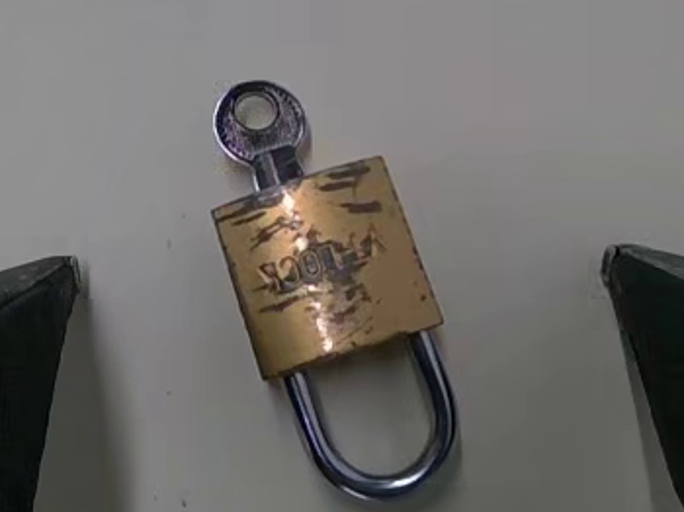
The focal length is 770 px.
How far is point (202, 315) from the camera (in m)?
0.10
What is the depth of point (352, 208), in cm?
9.7
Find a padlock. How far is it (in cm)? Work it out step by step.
Location: (329, 278)
Endpoints: (270, 82), (397, 497)
Apparent size = √((397 - 270)² + (497 - 82)²) = 434 px
True size ≈ 5.7 cm
Distance = focal length × true size / apparent size = 770 × 5.7 / 434 = 10.1 cm
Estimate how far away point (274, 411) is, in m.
0.10
